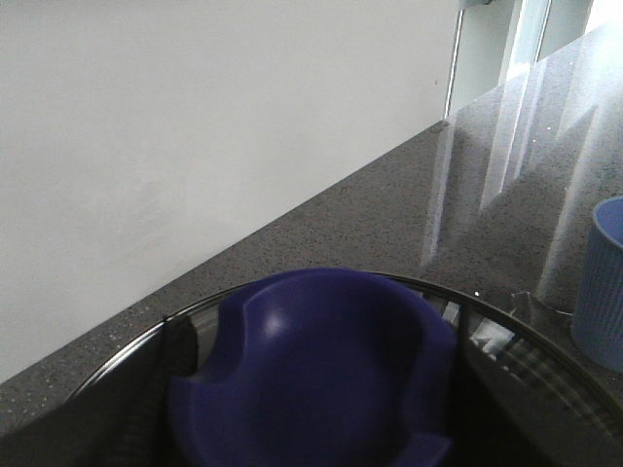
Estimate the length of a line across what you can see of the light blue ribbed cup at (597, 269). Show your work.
True size ~ 10.5 cm
Edges: (597, 205), (597, 362)
Apparent size = 362 - 205 = 157 px
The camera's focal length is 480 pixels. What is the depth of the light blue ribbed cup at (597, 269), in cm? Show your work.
Depth = focal length * true size / apparent size = 480 * 10.5 / 157 = 32.1 cm
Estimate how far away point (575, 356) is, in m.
0.343
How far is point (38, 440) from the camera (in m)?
0.063
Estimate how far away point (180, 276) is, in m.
0.437
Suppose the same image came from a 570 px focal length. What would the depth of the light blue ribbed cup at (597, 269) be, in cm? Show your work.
Depth = focal length * true size / apparent size = 570 * 10.5 / 157 = 38.1 cm
